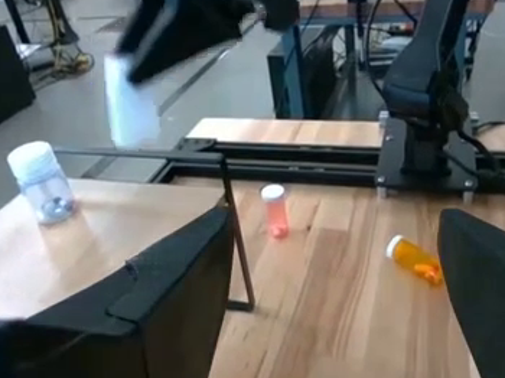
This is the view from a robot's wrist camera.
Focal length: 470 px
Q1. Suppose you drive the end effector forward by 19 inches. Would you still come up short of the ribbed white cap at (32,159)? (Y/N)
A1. N

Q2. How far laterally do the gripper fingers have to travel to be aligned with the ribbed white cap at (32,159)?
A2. left 8.8 inches

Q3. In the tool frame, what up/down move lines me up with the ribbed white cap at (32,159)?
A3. down 3.0 inches

